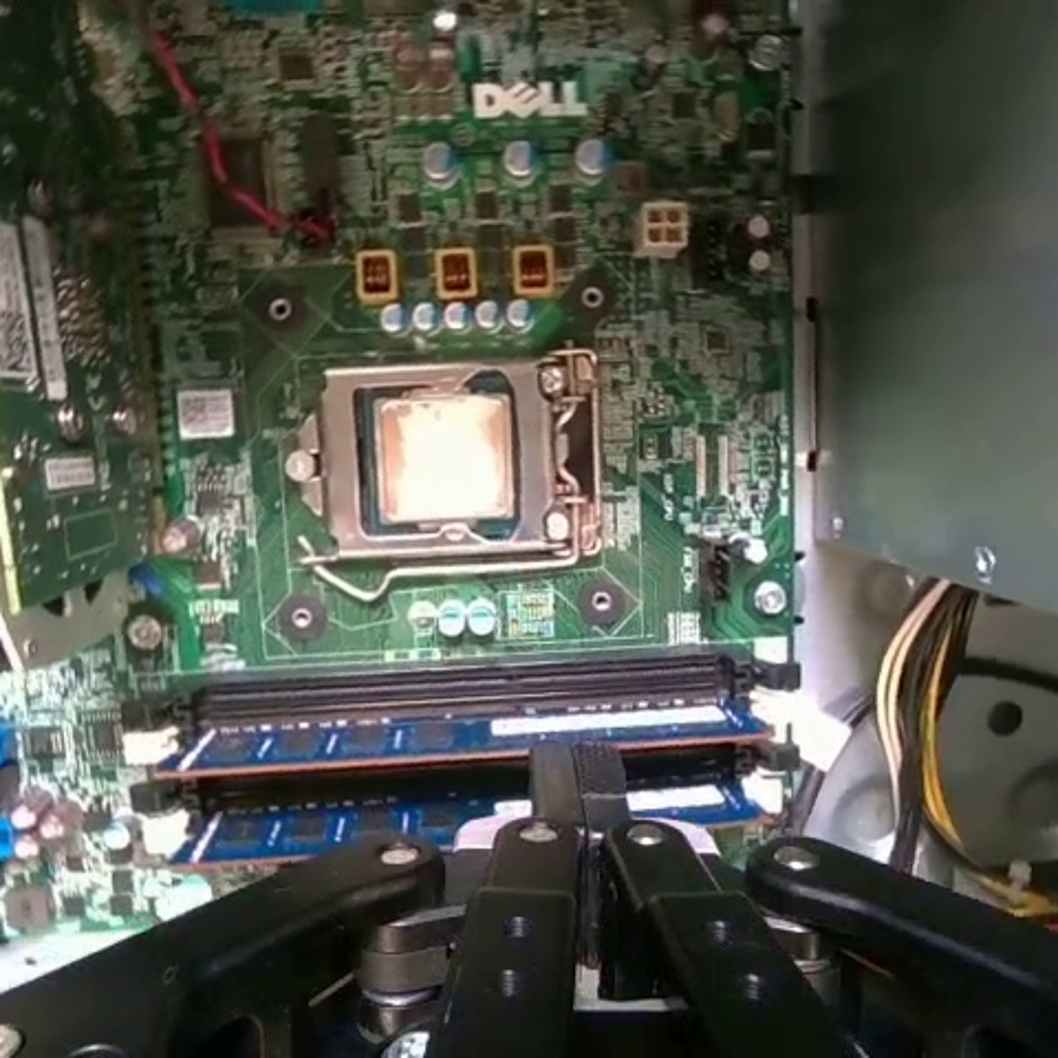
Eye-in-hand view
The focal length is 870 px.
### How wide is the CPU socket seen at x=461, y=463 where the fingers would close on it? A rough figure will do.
About 0.05 m

